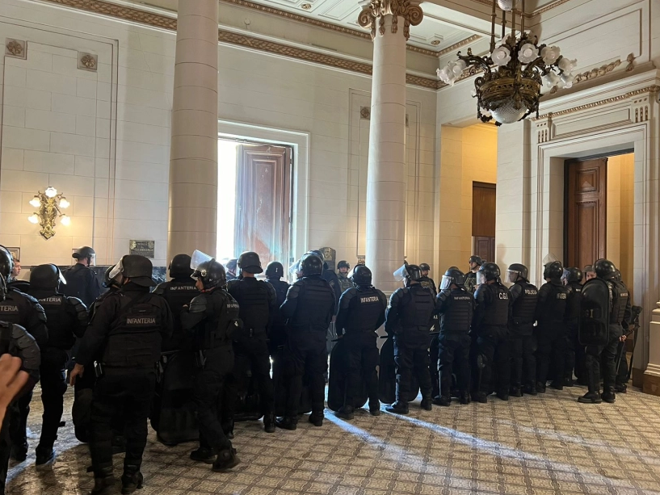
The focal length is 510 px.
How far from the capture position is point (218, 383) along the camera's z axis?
4324 millimetres

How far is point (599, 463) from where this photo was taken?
457 centimetres

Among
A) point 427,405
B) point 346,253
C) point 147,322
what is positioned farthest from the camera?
point 346,253

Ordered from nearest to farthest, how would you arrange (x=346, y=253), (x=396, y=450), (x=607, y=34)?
1. (x=396, y=450)
2. (x=607, y=34)
3. (x=346, y=253)

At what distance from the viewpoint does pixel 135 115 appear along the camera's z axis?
9.78m

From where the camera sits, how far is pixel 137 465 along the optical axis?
155 inches

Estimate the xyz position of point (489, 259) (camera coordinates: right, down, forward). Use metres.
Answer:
(4.58, 0.35, 14.66)

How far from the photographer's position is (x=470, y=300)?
20.7 feet

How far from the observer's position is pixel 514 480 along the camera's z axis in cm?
419

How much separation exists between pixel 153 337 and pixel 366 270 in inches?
104

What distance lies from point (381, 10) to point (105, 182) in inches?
231

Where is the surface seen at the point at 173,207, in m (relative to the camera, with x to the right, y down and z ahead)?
(-2.09, -0.54, 6.88)

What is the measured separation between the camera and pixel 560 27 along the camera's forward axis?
975 centimetres

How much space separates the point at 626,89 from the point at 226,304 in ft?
25.2

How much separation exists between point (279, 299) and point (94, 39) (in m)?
6.62

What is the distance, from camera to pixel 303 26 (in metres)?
11.5

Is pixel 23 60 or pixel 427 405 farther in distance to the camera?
pixel 23 60

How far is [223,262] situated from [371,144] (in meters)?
3.32

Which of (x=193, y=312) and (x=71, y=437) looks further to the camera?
(x=71, y=437)

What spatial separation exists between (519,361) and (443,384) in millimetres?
1215

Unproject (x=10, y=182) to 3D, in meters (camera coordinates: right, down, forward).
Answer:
(-5.42, -1.11, 8.78)

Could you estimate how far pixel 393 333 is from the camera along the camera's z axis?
614 cm
